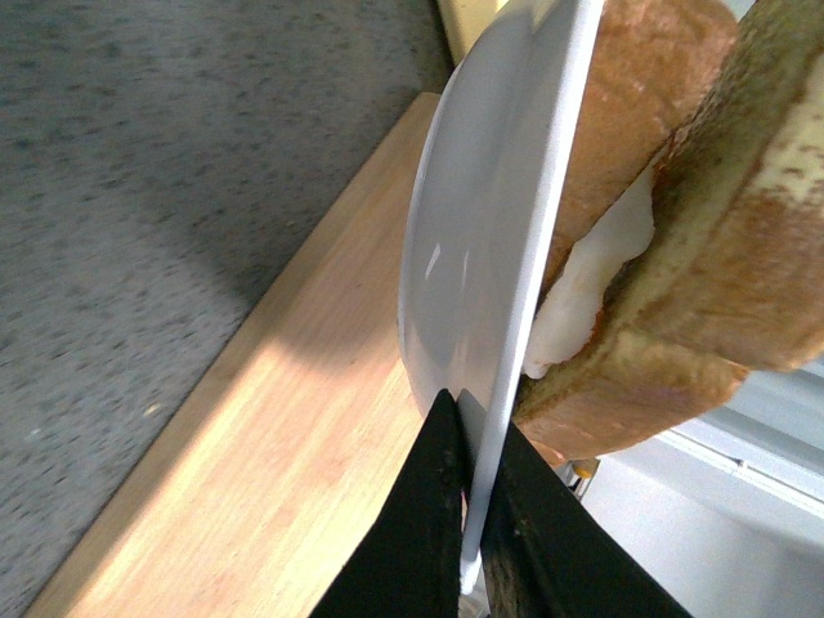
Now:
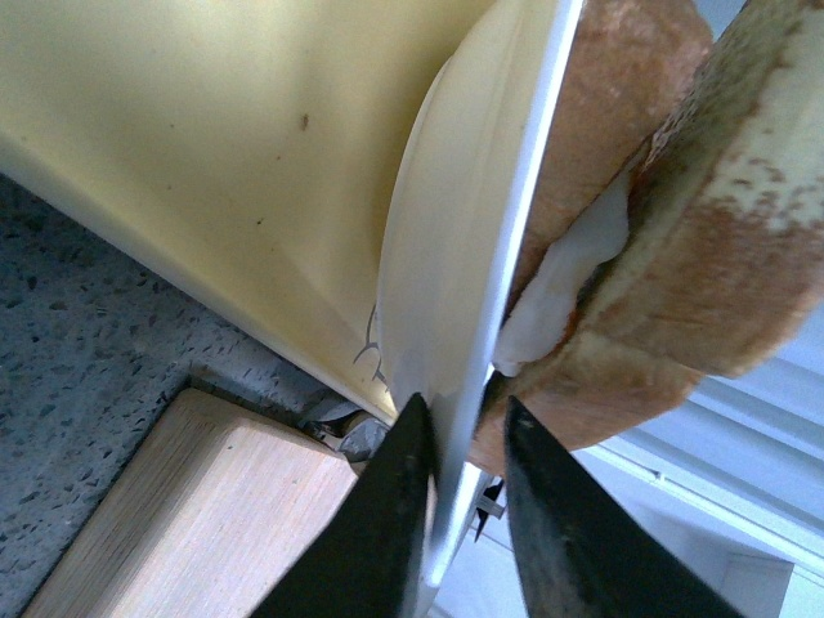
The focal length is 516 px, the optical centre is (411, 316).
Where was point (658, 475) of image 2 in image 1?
[740, 463]
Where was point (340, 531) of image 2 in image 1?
on the gripper
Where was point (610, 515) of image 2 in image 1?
on the gripper
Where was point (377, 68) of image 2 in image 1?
out of view
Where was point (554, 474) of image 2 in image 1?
on the gripper
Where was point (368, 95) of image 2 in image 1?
out of view
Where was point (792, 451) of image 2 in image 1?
out of view
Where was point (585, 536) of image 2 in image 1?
on the gripper
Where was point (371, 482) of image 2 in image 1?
on the gripper
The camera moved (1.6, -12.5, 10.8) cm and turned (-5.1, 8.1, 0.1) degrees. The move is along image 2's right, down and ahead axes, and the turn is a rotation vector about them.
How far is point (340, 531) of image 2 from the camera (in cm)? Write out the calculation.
Match in image 1: it moves with the camera, so can't triangulate
Estimated depth ≈ 6.5 cm
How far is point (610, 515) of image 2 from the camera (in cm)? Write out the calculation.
Match in image 1: it moves with the camera, so can't triangulate
Estimated depth ≈ 6.8 cm
